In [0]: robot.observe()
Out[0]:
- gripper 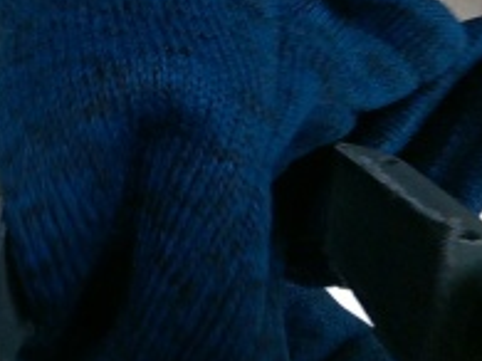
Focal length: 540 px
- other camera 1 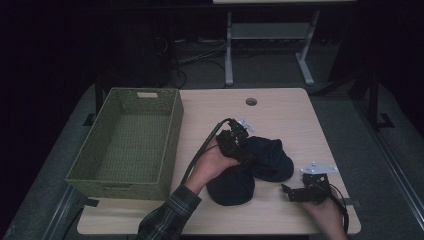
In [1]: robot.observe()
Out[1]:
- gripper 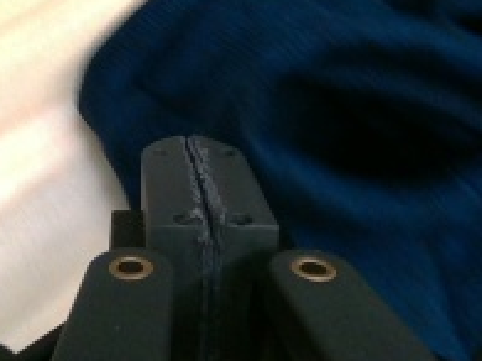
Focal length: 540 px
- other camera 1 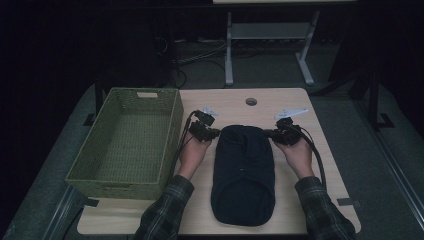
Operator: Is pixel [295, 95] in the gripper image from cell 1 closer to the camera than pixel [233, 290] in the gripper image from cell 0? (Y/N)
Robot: N
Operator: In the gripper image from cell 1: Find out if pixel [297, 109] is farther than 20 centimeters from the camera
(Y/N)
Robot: N
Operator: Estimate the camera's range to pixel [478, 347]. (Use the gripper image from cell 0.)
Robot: approximately 8.4 centimeters
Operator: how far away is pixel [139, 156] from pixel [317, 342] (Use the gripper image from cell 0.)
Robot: approximately 14.1 centimeters
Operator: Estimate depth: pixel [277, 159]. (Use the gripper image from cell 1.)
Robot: approximately 13.8 centimeters
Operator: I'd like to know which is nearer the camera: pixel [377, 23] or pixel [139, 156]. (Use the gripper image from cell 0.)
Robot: pixel [139, 156]
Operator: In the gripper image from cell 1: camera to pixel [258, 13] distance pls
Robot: approximately 16.5 centimeters
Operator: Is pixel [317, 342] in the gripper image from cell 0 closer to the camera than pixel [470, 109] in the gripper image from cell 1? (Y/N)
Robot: N
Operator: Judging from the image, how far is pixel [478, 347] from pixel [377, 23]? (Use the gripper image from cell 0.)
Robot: approximately 6.2 centimeters
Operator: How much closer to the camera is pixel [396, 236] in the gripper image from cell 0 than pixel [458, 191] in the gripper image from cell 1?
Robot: 5.1 centimeters
